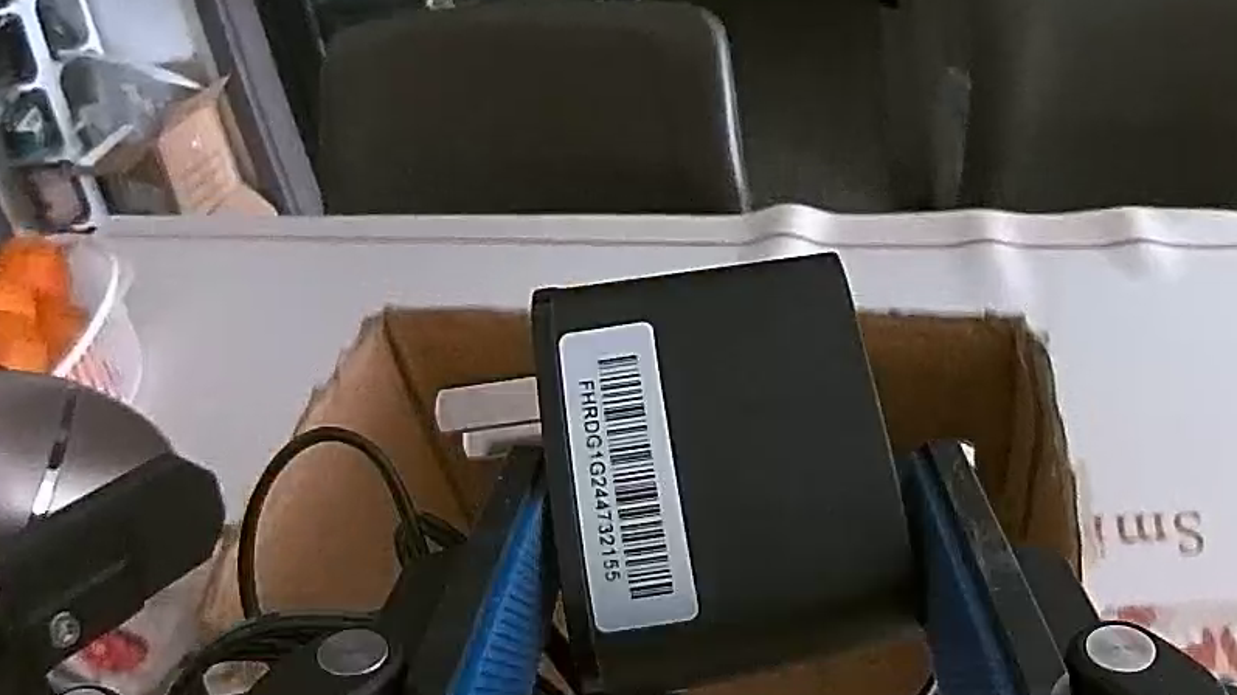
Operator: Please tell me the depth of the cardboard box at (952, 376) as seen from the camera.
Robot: 30.0 cm.
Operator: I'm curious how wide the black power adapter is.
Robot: 3.9 cm.
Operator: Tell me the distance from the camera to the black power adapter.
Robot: 10.4 cm.
